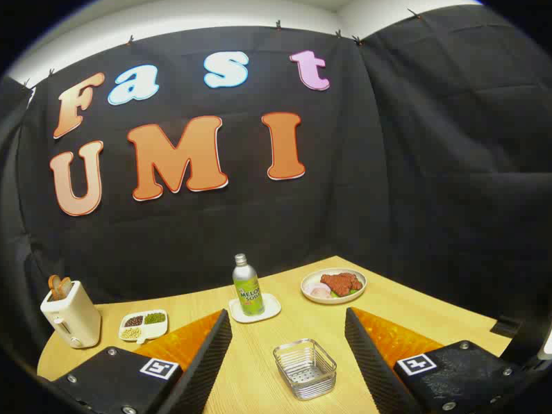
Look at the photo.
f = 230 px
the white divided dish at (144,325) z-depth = 45.9 cm
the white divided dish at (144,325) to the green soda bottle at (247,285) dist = 33.1 cm
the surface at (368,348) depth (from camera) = 8.1 cm
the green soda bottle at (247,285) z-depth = 51.2 cm
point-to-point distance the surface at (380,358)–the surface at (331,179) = 90.5 cm
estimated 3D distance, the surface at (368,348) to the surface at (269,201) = 78.1 cm
